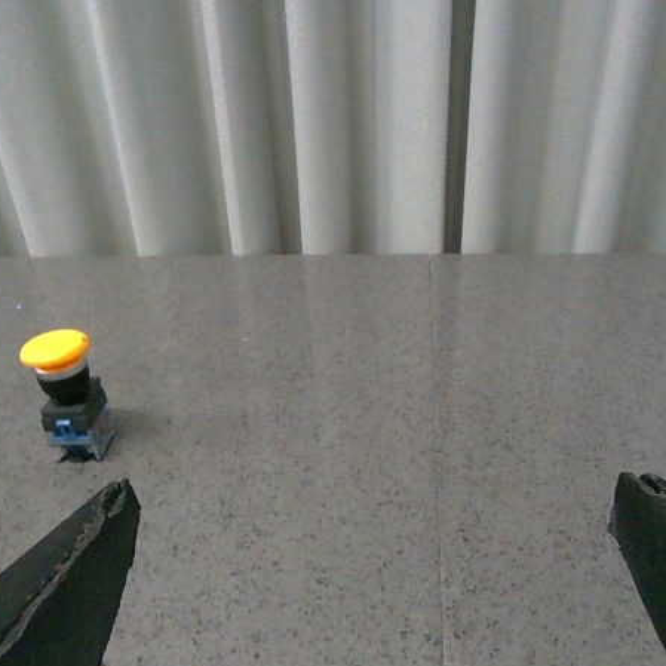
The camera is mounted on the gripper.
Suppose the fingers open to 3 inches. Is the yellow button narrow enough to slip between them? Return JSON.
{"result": true}
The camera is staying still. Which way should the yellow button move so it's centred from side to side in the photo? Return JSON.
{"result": "right"}
